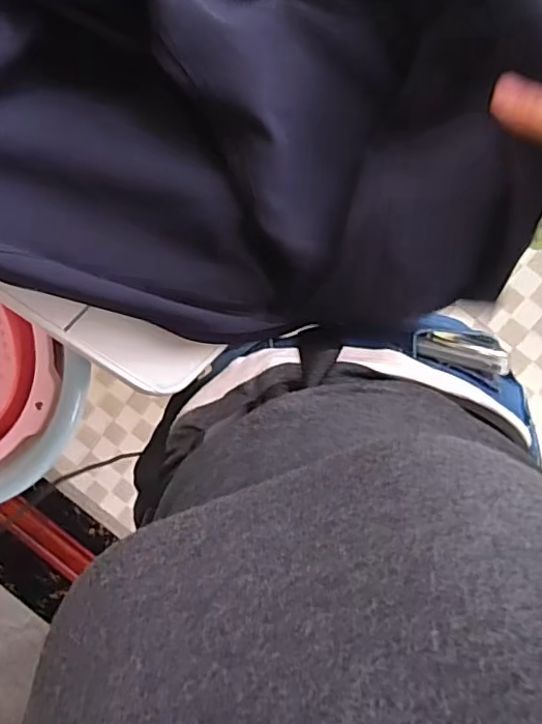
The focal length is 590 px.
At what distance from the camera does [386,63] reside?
0.37 metres

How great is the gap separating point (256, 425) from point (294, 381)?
0.162 feet

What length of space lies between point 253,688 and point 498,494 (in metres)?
0.11

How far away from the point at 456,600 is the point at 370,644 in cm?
3.1

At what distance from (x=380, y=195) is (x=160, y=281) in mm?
159

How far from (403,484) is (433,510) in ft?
0.05

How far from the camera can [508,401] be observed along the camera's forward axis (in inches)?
18.09

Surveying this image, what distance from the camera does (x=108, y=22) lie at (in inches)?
13.32

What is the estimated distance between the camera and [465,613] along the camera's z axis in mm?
202

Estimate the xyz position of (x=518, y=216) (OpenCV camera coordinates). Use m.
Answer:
(0.141, -0.090, 0.357)

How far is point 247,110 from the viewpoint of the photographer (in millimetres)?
352

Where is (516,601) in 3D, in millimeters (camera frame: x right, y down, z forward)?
(73, 70, 204)

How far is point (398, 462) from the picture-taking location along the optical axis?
9.95 inches

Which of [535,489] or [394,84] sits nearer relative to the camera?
[535,489]

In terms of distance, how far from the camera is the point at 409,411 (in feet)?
1.21

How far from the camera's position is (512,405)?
0.46 metres

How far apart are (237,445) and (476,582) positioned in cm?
18.7

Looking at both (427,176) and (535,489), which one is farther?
(427,176)

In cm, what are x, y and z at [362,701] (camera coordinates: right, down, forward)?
(2.4, 9.7, 19.3)

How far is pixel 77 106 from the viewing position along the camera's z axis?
359mm

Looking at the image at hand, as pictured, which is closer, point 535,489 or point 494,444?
point 535,489
